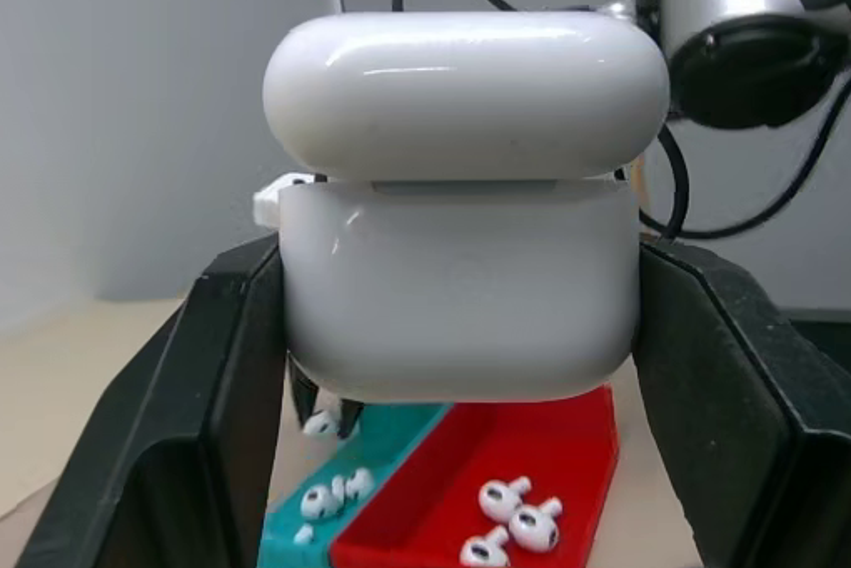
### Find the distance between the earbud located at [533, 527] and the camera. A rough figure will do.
Approximately 25 centimetres.

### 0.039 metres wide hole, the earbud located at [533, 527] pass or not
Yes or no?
Yes.

